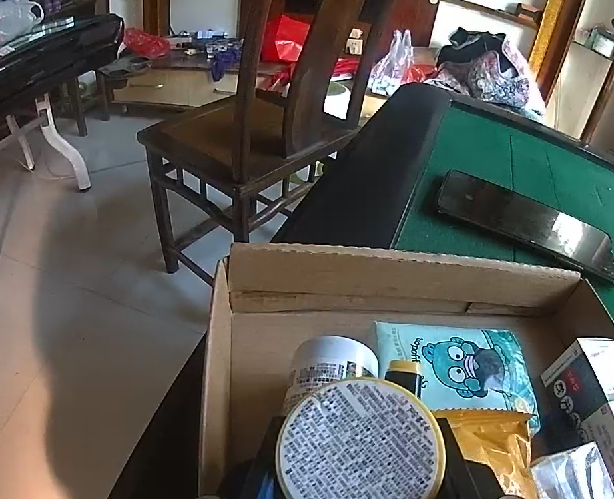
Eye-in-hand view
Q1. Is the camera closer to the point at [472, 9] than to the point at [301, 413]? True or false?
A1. False.

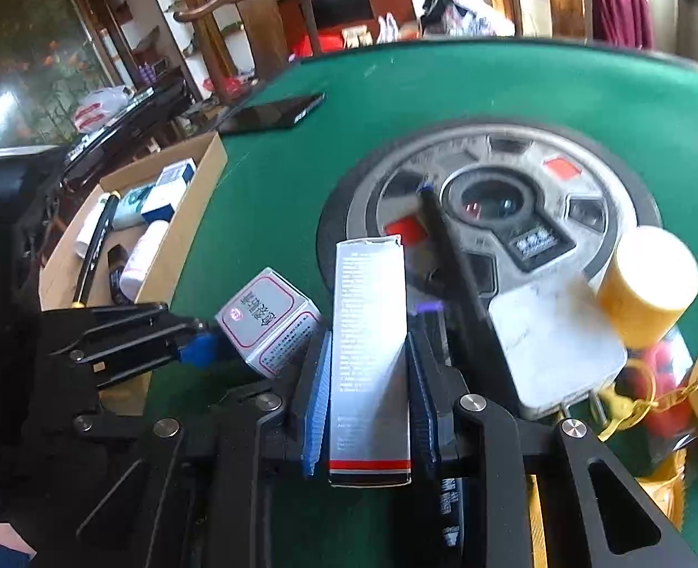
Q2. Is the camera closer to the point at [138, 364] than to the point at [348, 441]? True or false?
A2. False.

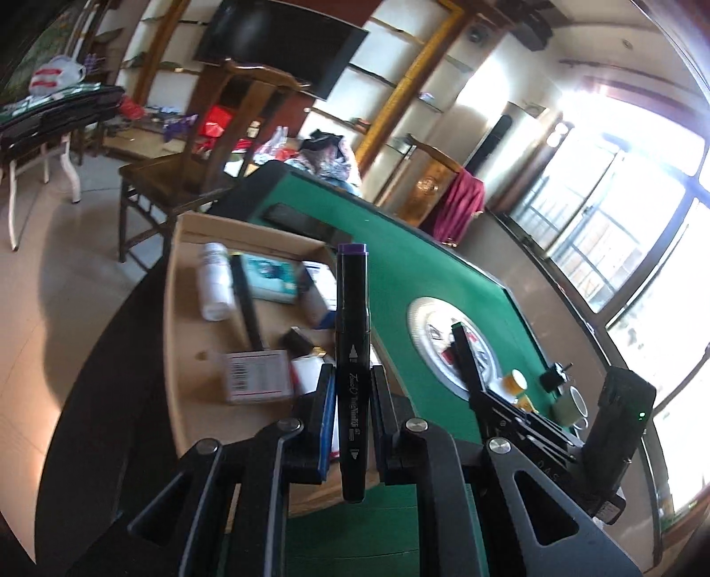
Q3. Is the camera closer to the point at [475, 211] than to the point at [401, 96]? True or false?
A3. True.

